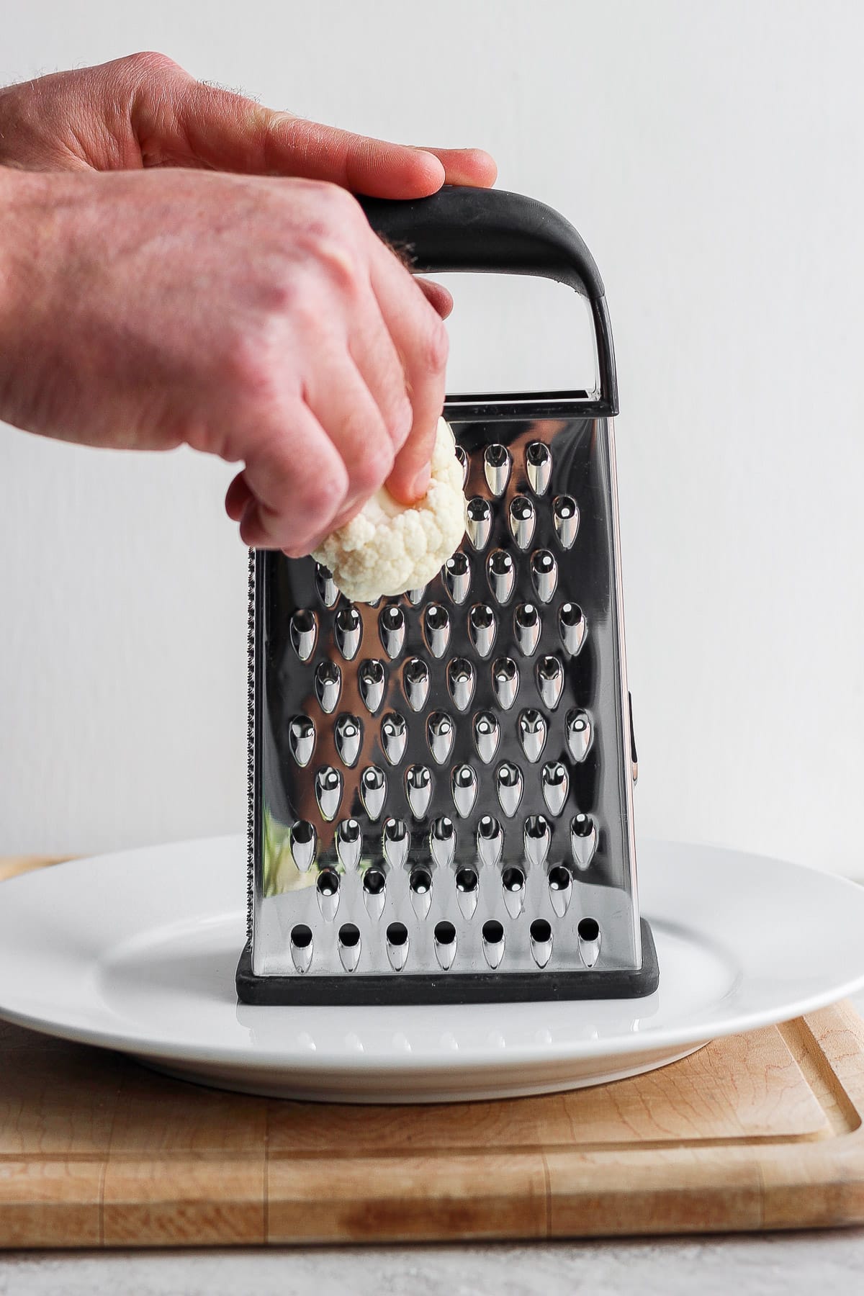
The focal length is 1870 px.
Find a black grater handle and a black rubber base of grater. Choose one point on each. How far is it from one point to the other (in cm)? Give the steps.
Black grater handle: pixel (500, 248), depth ≈ 56.7 cm
Black rubber base of grater: pixel (447, 985), depth ≈ 57.5 cm
Difference in the image plane ≈ 22.5 cm
Depth difference = 57.5 - 56.7 = 0.8 cm
Total distance = sqrt(difference in the image plane^2 + depth difference^2) = sqrt(22.5^2 + 0.8^2) = 22.5 cm
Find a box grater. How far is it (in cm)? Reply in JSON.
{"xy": [457, 706], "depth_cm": 59.3}
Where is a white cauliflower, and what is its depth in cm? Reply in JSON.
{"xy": [400, 534], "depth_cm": 54.4}
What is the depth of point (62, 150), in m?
0.712
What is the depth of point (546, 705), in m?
0.591
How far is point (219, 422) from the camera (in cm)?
43.8
